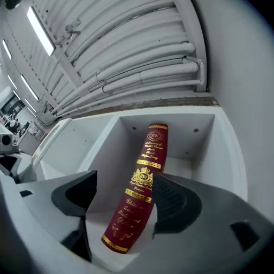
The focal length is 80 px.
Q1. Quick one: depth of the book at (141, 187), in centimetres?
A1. 12.5 centimetres

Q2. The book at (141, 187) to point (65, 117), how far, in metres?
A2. 2.914 metres

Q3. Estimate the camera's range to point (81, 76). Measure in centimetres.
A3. 108.8 centimetres

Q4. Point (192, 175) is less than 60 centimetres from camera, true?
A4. Yep

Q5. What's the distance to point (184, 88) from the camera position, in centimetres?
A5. 80.0 centimetres

